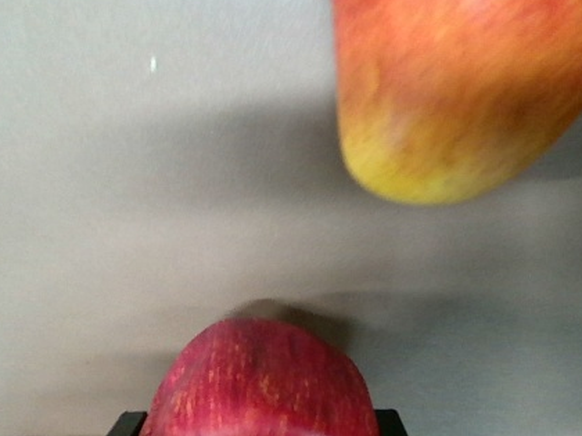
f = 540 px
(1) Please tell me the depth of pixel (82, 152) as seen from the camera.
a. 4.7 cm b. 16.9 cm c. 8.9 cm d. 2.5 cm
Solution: b
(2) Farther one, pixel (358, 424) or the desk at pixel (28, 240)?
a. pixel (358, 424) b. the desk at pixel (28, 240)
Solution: b
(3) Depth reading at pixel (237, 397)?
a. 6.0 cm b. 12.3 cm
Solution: b
